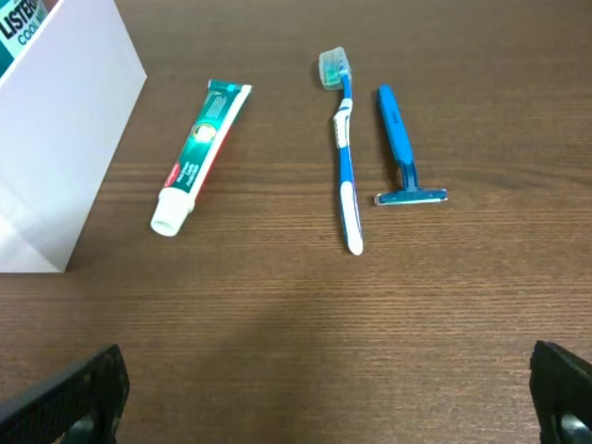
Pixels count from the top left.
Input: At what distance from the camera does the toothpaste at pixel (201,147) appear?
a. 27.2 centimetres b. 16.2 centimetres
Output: a.
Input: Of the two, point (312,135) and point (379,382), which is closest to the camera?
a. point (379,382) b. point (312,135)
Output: a.
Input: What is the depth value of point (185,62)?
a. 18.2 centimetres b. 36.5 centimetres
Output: b.
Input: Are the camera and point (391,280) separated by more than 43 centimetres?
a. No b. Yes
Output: a.
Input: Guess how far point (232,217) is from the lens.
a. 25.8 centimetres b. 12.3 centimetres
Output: a.
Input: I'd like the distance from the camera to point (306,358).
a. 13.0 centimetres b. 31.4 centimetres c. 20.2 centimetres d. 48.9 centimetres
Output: c.
